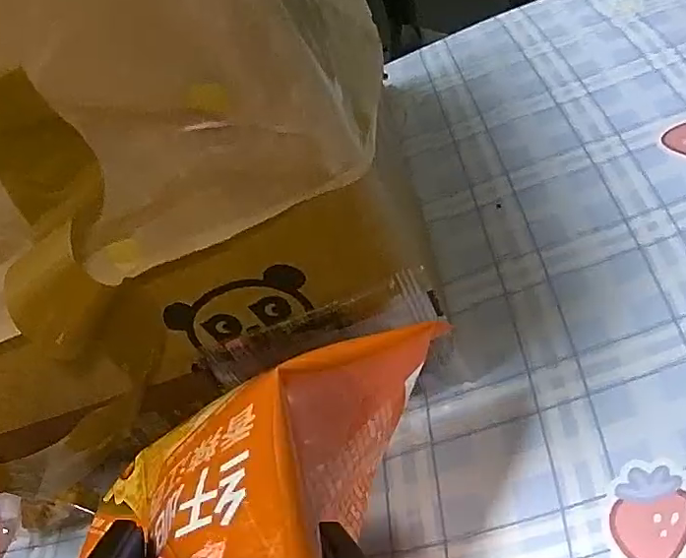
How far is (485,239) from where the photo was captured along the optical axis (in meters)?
0.283

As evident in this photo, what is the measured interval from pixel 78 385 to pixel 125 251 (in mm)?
62

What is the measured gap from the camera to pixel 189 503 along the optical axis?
0.123 metres

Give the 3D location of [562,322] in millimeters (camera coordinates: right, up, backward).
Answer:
(75, -13, -241)

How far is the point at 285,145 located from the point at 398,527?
116 millimetres

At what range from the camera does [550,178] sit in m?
0.291

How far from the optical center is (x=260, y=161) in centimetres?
18.6

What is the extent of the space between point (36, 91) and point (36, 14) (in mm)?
21

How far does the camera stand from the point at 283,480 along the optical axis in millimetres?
117

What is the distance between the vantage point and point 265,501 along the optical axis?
11.4 cm

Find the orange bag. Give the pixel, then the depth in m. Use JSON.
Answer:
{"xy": [278, 485], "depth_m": 0.116}

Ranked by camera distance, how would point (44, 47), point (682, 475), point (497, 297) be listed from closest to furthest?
point (44, 47)
point (682, 475)
point (497, 297)

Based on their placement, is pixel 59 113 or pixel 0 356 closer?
pixel 59 113

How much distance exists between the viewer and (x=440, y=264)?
28.4 cm

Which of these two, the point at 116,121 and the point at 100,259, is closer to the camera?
the point at 116,121

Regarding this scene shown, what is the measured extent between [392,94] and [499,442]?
0.766ft

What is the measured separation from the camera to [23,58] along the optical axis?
158 mm

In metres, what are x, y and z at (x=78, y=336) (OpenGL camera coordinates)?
(-0.073, -0.015, -0.193)
